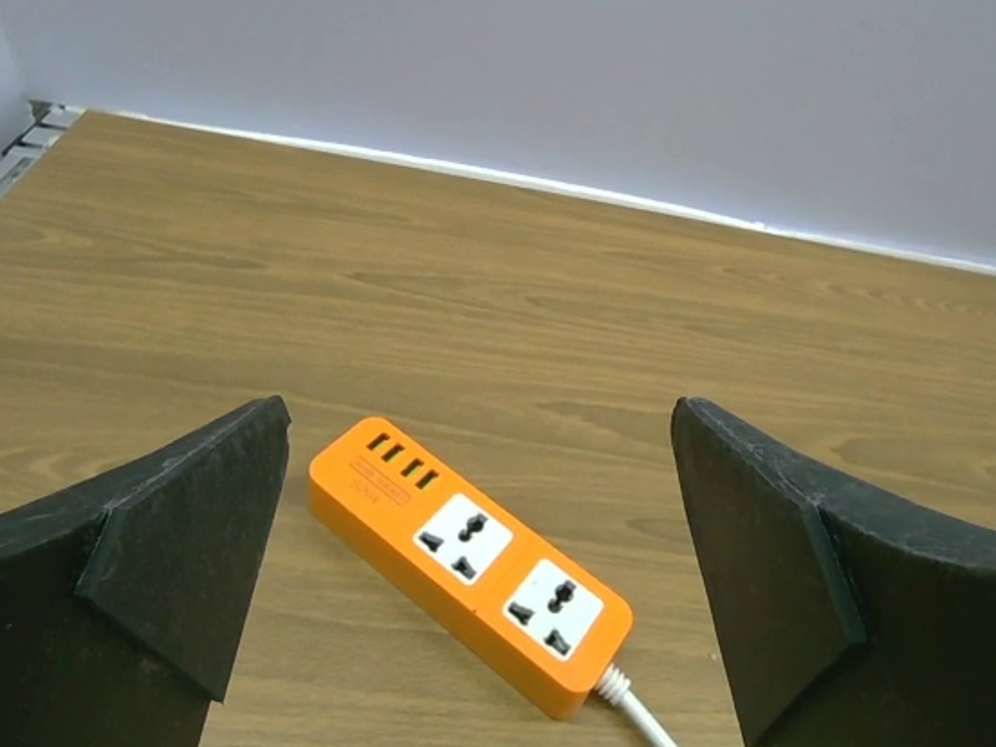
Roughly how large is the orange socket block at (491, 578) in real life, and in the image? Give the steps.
Physical size ≈ 15.7 cm
Opposite edges: (331, 445), (604, 672)
Size in pixels = √((604 − 331)² + (672 − 445)²) = 355 px
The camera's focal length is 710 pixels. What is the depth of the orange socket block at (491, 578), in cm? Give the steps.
Distance from the camera = focal length × physical size / size in pixels = 710 × 15.7 / 355 = 31.4 cm
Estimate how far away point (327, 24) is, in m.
0.525
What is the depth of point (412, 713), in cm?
28.7
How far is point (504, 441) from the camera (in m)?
0.396
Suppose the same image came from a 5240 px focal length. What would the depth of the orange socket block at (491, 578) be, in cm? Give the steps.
Distance from the camera = focal length × physical size / size in pixels = 5240 × 15.7 / 355 = 231.7 cm
